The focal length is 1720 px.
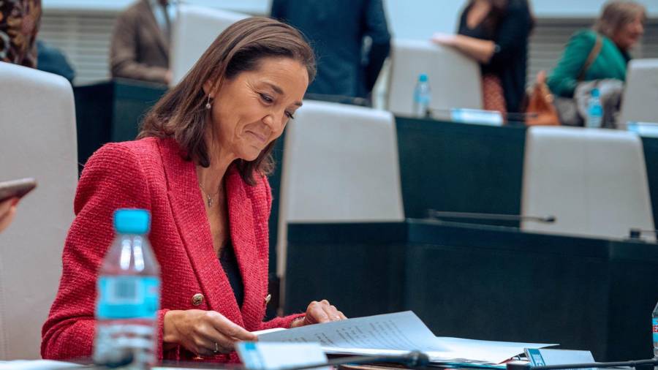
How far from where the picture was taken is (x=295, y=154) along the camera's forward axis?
6.20m

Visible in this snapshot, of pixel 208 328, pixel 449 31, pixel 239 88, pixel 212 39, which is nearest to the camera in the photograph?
pixel 208 328

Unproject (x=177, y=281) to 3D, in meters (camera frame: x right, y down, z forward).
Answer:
(-0.27, 0.17, 3.06)

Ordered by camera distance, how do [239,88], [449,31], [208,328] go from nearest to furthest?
[208,328], [239,88], [449,31]

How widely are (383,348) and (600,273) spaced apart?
7.60ft

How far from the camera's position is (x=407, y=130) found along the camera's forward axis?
743 cm

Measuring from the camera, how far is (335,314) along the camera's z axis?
10.5 feet

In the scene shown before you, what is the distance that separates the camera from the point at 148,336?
1891 millimetres

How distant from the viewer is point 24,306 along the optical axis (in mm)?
3270

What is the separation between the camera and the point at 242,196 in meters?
3.70

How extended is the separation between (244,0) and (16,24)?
415 inches

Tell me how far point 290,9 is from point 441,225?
3.09 metres

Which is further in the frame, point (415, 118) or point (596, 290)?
point (415, 118)

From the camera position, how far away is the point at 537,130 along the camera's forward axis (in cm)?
685

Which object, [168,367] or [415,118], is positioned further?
[415,118]

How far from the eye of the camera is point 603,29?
8984 millimetres

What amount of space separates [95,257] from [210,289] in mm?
360

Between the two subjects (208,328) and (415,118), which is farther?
(415,118)

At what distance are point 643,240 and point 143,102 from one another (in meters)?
2.21

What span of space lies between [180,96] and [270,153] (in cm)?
50

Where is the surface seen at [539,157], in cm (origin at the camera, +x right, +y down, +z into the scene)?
(84, -11, 684)

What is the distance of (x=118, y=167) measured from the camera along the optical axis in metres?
2.98

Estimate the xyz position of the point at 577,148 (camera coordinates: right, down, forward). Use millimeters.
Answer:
(989, -144, 6859)
